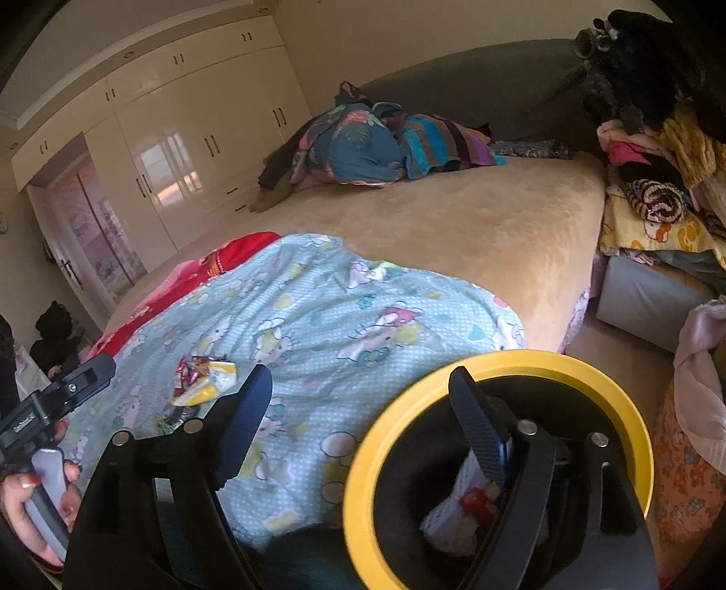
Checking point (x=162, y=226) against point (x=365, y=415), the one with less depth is point (x=365, y=415).
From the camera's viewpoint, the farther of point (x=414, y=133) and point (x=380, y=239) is point (x=414, y=133).
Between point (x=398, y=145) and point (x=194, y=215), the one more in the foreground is point (x=398, y=145).
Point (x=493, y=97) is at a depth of 1026mm.
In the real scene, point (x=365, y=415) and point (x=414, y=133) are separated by 1093mm, point to point.
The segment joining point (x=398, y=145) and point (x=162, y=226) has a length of 2401mm.
